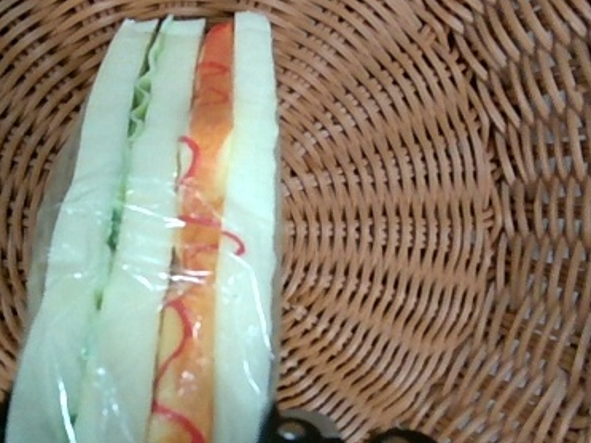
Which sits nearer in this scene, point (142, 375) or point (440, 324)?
point (142, 375)

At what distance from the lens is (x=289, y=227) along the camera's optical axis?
217 mm

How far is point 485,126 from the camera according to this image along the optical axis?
225 millimetres

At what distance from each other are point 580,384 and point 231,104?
15.3 cm

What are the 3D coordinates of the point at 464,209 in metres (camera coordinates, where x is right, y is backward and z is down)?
(0.060, -0.229, -0.005)

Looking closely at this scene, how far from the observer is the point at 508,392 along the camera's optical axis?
229 mm

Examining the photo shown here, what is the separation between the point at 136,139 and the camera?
5.23 inches

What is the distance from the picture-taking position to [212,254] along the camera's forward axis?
0.409ft

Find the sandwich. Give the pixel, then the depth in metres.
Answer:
(171, 257), 0.122 metres

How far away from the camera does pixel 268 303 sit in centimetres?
12.6

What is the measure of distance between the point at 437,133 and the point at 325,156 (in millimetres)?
41

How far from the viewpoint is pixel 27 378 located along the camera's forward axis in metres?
0.112

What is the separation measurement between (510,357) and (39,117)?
0.602 feet

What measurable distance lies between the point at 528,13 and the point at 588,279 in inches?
3.49

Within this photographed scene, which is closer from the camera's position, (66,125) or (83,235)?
(83,235)

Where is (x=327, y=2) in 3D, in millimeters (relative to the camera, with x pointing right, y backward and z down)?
(11, -204, -74)

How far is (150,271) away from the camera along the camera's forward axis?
12.0cm

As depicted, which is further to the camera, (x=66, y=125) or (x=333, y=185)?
(x=333, y=185)
